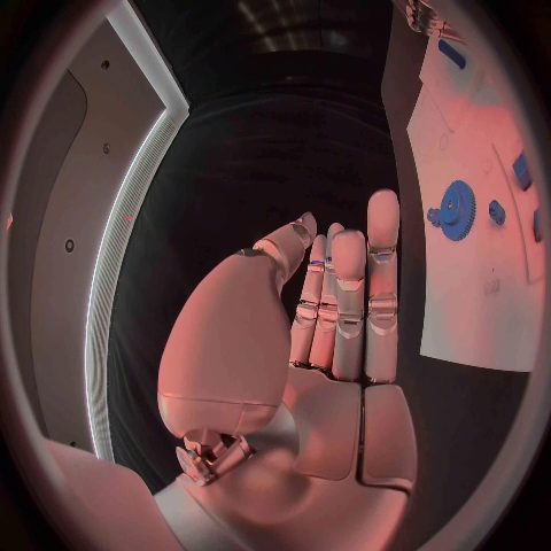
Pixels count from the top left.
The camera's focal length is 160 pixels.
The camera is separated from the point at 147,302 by 75 centimeters.
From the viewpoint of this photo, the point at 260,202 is 73 centimeters away.
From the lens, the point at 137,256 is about 86 centimeters away.
